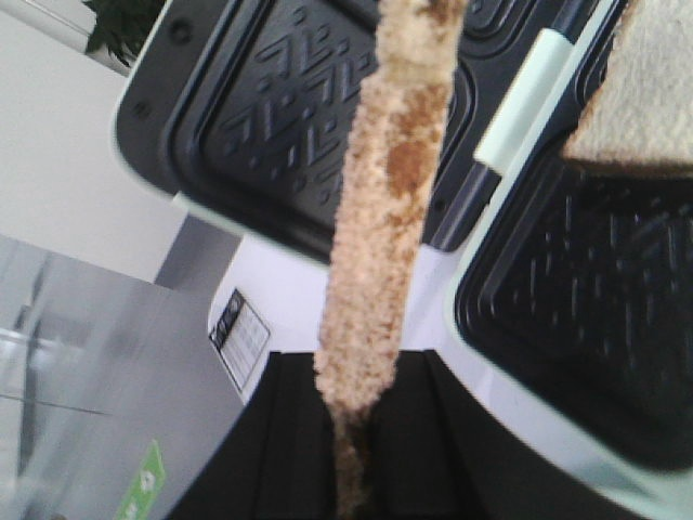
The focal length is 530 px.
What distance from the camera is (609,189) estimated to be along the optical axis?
24.2cm

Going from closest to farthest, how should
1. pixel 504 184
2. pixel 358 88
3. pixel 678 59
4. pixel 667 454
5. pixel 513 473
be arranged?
1. pixel 513 473
2. pixel 667 454
3. pixel 678 59
4. pixel 358 88
5. pixel 504 184

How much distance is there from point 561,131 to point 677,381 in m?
0.133

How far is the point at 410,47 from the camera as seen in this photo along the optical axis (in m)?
0.084

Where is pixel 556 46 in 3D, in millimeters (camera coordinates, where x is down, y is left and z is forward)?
(-107, -113, 287)

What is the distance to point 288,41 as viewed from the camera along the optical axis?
0.833 ft

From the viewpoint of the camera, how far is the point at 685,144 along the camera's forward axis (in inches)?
7.90

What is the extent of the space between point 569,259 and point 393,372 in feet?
0.562

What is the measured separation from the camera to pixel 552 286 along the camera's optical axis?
0.247 meters

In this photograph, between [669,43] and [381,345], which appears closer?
[381,345]

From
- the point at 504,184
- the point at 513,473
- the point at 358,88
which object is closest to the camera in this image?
the point at 513,473

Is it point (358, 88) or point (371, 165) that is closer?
point (371, 165)

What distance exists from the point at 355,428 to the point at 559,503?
0.116 feet

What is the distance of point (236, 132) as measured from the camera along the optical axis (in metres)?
0.255

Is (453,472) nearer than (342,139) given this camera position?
Yes

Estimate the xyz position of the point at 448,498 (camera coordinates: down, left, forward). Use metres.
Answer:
(0.035, -0.015, 0.076)

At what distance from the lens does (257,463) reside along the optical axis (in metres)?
0.079

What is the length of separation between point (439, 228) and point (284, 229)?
0.089 metres

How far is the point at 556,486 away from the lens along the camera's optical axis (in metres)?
0.073

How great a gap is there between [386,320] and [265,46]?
19.7 centimetres

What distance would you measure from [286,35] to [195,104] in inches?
2.13

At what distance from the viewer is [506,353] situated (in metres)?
0.251

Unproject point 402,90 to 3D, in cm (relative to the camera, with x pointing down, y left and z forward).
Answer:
(-2.5, -0.9, 8.6)
